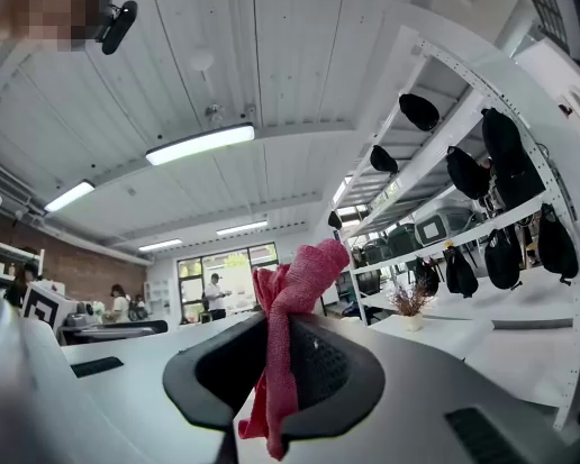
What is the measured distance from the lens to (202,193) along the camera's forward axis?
286.7 centimetres

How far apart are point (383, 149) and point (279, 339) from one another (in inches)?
52.93

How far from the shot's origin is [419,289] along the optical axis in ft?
2.419

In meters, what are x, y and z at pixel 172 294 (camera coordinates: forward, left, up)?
(4.189, 3.444, -1.883)

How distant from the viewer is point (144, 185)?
7.123 feet

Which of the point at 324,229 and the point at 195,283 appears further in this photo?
the point at 324,229

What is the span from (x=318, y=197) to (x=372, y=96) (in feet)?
8.296

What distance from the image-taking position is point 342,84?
5.132 feet

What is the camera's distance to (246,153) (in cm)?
227.0

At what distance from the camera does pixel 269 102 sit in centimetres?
163.3

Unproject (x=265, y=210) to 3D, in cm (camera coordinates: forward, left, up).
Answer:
(374.2, 53.7, 48.0)

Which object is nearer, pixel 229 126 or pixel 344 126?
pixel 229 126

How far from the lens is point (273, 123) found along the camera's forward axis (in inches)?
75.06

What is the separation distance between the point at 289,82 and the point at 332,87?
516 mm

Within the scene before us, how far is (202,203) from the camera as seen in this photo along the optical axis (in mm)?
3164

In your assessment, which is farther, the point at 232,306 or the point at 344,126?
the point at 232,306

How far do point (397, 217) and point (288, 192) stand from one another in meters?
2.323

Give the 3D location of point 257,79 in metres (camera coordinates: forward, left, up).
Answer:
(1.334, 0.298, 1.536)

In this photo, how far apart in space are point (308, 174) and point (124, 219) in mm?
4059

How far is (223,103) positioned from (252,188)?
5.696ft

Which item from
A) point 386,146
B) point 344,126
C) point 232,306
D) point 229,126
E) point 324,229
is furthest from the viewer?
point 324,229

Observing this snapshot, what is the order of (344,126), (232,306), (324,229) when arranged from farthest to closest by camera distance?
(324,229) > (232,306) > (344,126)

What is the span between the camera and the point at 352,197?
2.014 metres
